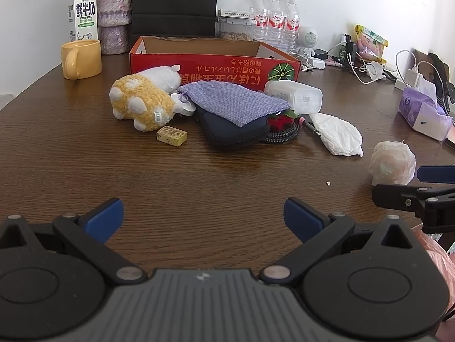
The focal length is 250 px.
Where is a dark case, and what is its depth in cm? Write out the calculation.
Pixel: (223, 133)
Edge pixels: (202, 126), (265, 136)
Apparent size = sqrt((265 - 202)**2 + (136 - 126)**2) = 64 px
True size ~ 7.7 cm
Distance = focal length * true size / apparent size = 250 * 7.7 / 64 = 30.1 cm
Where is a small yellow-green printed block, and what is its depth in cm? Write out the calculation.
Pixel: (168, 135)
Edge pixels: (157, 131), (185, 140)
Apparent size = sqrt((185 - 157)**2 + (140 - 131)**2) = 29 px
True size ~ 3.6 cm
Distance = focal length * true size / apparent size = 250 * 3.6 / 29 = 31.0 cm
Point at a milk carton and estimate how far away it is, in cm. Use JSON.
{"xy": [82, 11], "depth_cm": 58.6}
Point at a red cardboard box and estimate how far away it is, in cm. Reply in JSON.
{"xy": [249, 65], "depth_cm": 44.4}
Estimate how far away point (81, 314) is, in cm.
4.0
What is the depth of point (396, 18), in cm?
83.1
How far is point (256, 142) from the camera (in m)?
0.314
